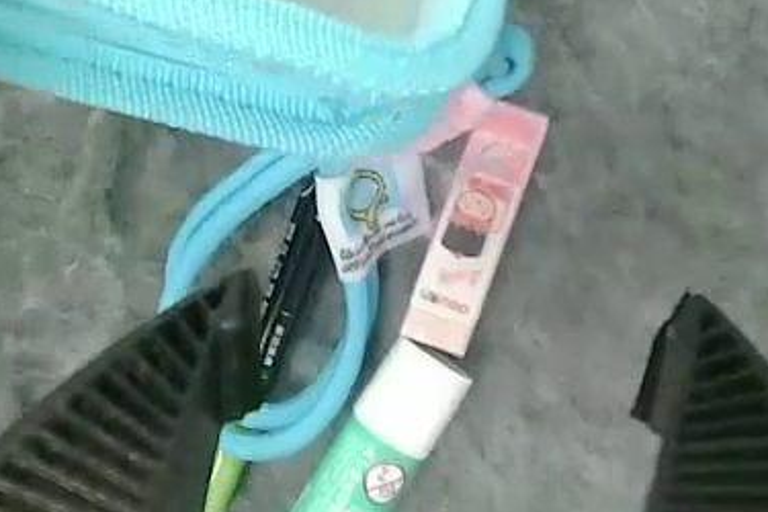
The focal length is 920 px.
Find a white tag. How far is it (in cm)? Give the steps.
Position in the image: (369, 214)
Edge pixels: (324, 232), (427, 199)
Size in the image = √((427 - 324)² + (232 - 199)²) = 108 px
Physical size ≈ 2.7 cm
Distance = focal length × physical size / size in the image = 920 × 2.7 / 108 = 23.0 cm
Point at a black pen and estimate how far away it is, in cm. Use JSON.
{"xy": [281, 289], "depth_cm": 22.4}
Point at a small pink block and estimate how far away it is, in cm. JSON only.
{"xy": [472, 201], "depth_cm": 21.9}
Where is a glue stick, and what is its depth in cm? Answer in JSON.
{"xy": [349, 494], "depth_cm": 20.7}
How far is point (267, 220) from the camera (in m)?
0.227
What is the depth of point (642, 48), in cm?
22.8
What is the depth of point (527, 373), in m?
0.225
